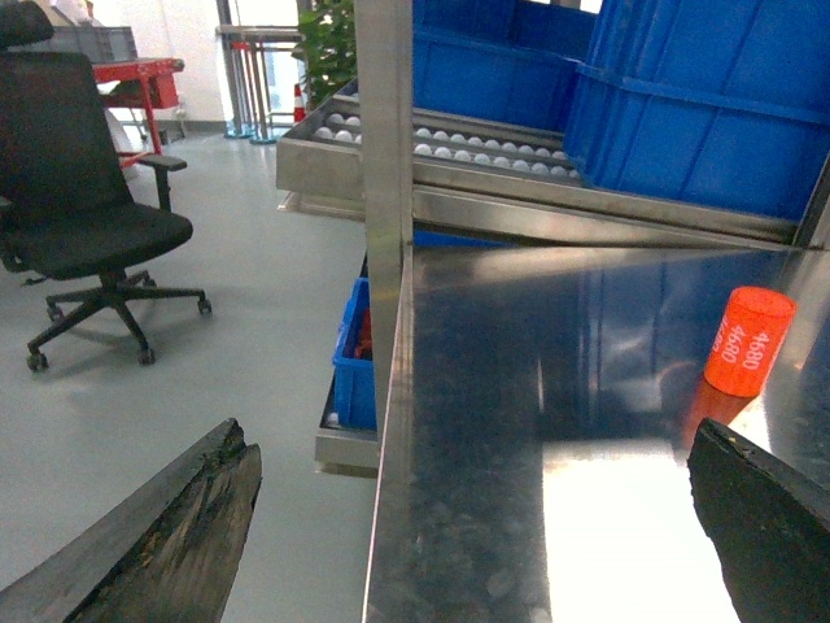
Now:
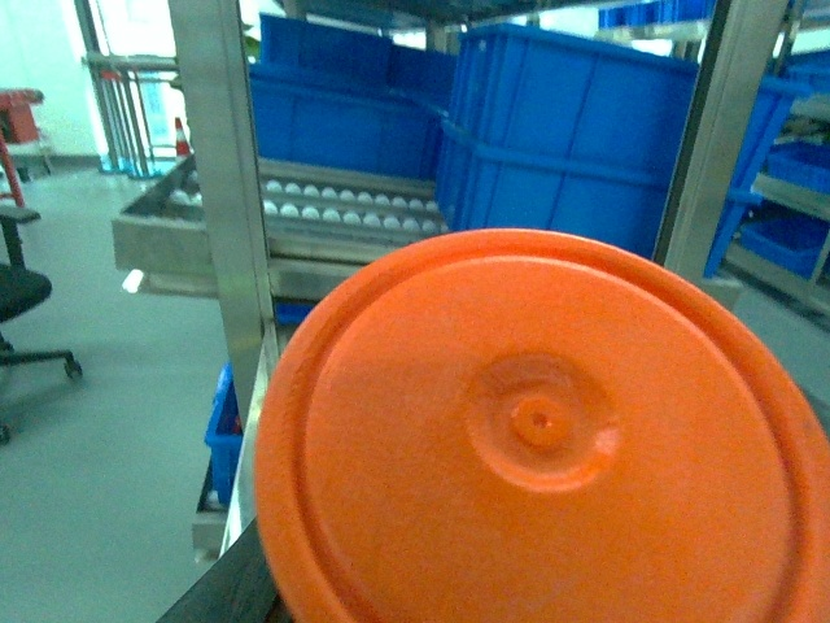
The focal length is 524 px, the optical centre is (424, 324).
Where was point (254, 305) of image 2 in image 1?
[396, 226]
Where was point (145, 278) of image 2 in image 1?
[298, 201]
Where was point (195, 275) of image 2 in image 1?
[344, 197]
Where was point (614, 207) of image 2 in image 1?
[766, 148]
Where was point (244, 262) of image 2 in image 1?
[392, 184]
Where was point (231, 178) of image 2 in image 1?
[390, 99]
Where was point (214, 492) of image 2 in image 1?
[334, 413]
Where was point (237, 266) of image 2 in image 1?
[386, 187]
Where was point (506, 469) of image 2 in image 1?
out of view
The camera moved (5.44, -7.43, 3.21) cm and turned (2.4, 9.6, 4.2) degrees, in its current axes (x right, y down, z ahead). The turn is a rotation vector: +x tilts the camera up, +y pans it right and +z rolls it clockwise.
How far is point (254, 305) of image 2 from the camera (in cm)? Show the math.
Match in image 1: (396, 226)
Lens distortion: small
With the camera's turn undone = (396, 226) rotated by (-2.4, -9.6, -4.2) degrees = (300, 252)
Shift in y = 252 − 305 = -53 px
Pixels from centre = 252 − 324 = -72 px
Depth = (focal length × move down − pixels from centre × move ahead) / shift = (524 × (-7.43) − (-72) × 3.21) / (-53) = (-3893.32 − (-231.12)) / (-53) = -3662.2 / (-53) = 69.1 cm
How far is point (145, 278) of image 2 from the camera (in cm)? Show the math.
Match in image 1: (298, 201)
Lens distortion: small
With the camera's turn undone = (298, 201) rotated by (-2.4, -9.6, -4.2) degrees = (193, 231)
Shift in x = 193 − 145 = 48 px
Pixels from centre = 193 − 424 = -231 px
Depth = (focal length × move right − pixels from centre × move ahead) / shift = (524 × 5.44 − (-231) × 3.21) / 48 = (2850.56 − (-741.51)) / 48 = 3592.07 / 48 = 74.8 cm
